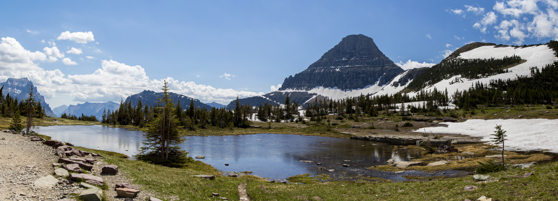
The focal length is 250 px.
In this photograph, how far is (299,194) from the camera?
22135mm

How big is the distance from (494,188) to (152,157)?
3865 cm

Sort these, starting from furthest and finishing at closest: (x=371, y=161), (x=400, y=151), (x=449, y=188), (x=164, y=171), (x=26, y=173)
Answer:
(x=400, y=151) > (x=371, y=161) > (x=164, y=171) > (x=449, y=188) > (x=26, y=173)

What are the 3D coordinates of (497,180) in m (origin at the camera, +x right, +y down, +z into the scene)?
(17.04, 6.29, 19.87)

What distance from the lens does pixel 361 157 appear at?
5296 cm

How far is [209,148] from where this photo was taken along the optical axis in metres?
62.9

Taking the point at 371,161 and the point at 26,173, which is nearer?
the point at 26,173

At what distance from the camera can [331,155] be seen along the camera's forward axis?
5556 centimetres

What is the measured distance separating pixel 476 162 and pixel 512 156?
820cm

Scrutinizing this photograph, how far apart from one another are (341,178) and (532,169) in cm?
1820

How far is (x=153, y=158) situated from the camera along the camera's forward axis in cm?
3601

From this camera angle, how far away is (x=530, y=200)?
48.1ft

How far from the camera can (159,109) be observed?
45666 millimetres

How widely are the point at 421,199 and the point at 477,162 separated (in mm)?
28252

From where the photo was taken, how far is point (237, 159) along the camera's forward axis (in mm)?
50016

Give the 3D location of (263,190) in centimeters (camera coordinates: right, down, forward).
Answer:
(-148, 842, 2323)

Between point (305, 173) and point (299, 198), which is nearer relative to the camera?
point (299, 198)

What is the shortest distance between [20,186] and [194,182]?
11002mm

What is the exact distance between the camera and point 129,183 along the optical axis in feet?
58.5

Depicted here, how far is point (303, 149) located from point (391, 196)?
148ft

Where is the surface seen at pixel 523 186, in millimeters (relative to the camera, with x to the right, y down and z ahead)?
(16562, 5833, 17325)

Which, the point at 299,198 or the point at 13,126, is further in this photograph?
the point at 13,126

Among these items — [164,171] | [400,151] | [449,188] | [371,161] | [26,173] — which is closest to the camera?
[26,173]
